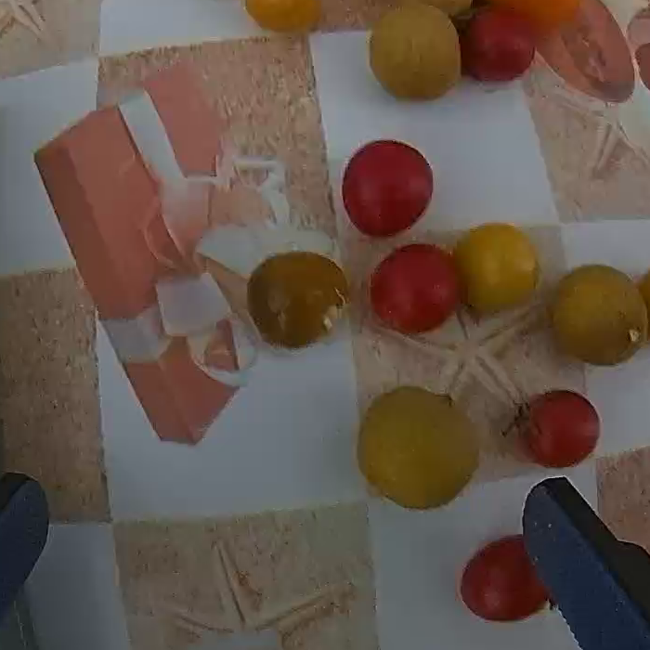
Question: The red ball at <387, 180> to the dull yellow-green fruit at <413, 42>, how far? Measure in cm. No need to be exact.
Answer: Roughly 4 centimetres in a straight line.

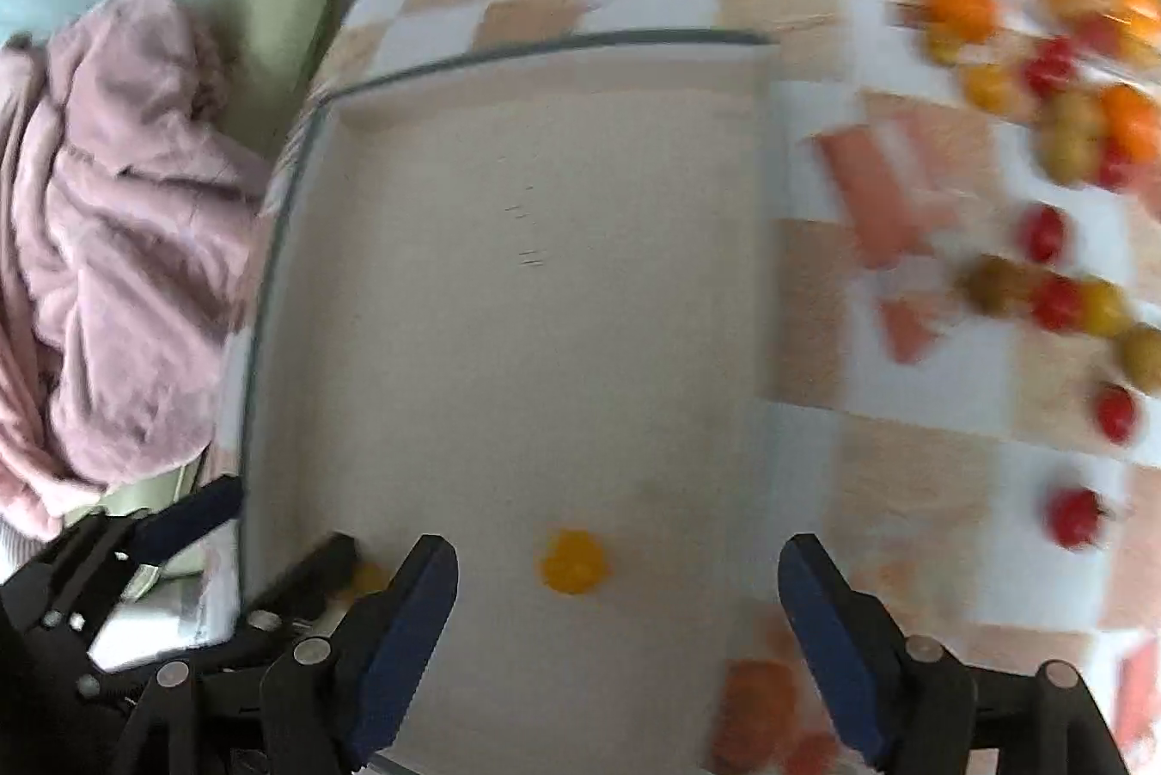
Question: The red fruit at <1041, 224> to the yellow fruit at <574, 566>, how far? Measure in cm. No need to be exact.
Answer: Roughly 21 centimetres in a straight line.

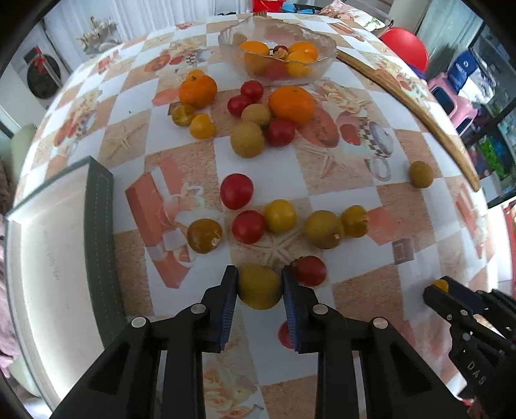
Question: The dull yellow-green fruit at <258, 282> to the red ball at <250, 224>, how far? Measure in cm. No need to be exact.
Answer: Roughly 4 centimetres in a straight line.

